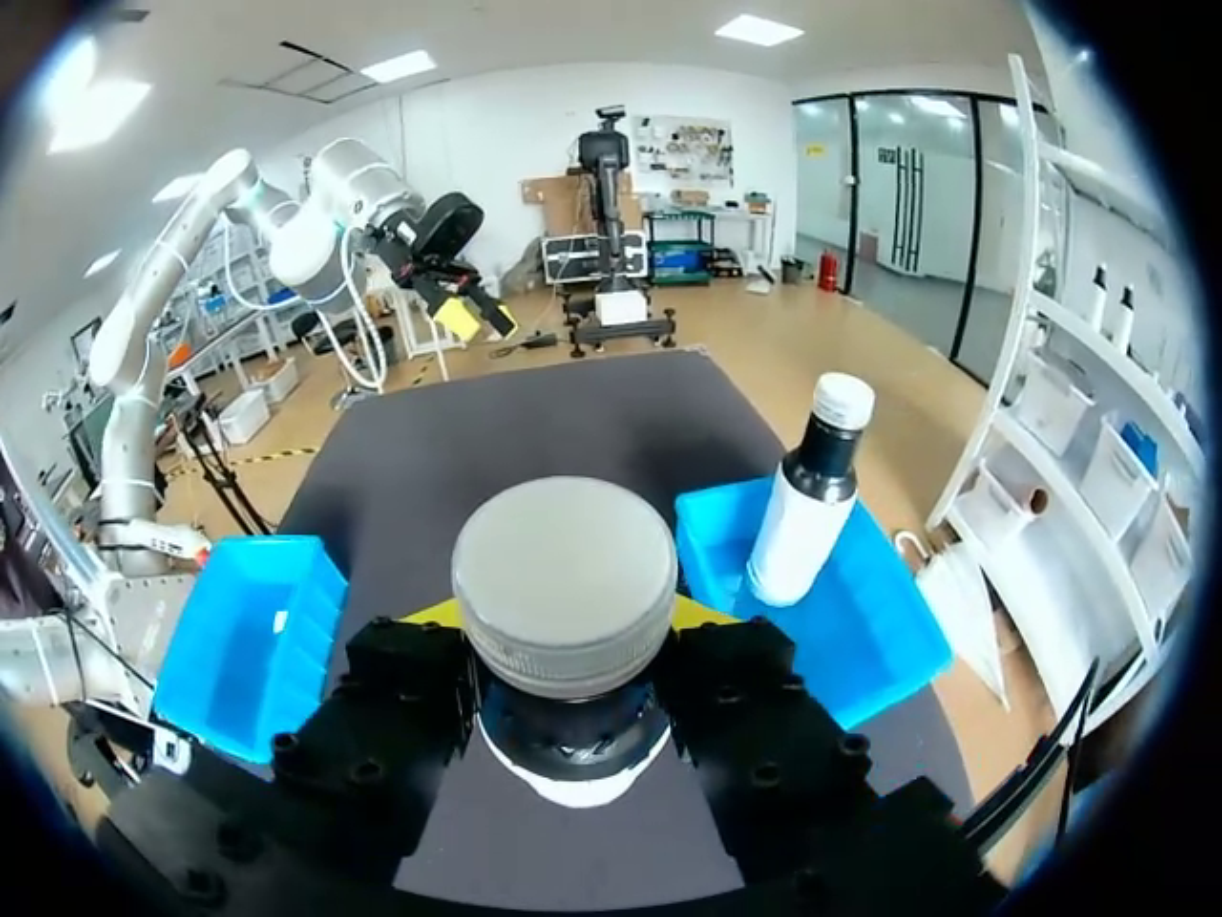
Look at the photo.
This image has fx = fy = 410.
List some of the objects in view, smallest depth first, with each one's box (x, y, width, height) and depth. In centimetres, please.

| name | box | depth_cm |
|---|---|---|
| blue plastic bin | [676, 478, 277, 252] | 26.0 |
| white plastic bin | [262, 357, 38, 48] | 240.1 |
| pegboard | [630, 115, 103, 72] | 325.9 |
| cardboard box | [521, 174, 122, 63] | 326.2 |
| red fire extinguisher | [817, 250, 21, 42] | 329.7 |
| workbench | [643, 206, 132, 79] | 370.1 |

